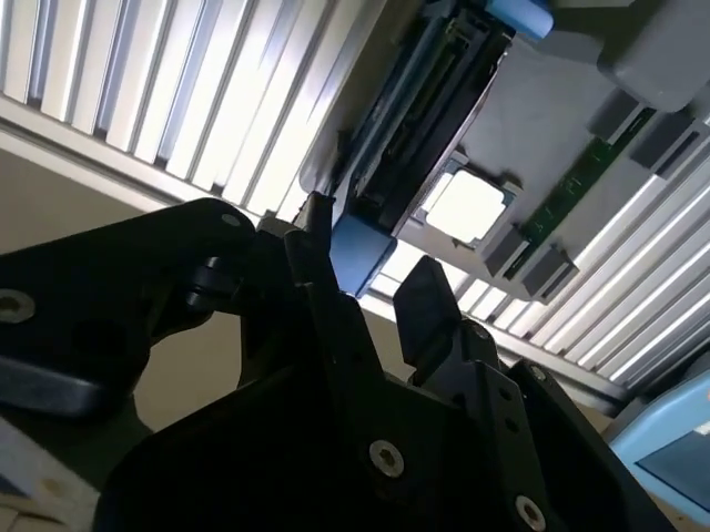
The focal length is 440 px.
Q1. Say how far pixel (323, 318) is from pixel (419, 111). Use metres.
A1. roughly 0.072 metres

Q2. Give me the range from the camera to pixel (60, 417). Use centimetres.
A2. About 6.2 centimetres.

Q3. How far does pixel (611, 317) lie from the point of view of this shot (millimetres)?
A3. Approximately 361 millimetres.

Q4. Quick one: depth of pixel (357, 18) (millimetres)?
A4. Pixel (357, 18) sits about 245 millimetres away.

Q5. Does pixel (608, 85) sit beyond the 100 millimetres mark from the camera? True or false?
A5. true

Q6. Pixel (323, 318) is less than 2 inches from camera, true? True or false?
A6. false

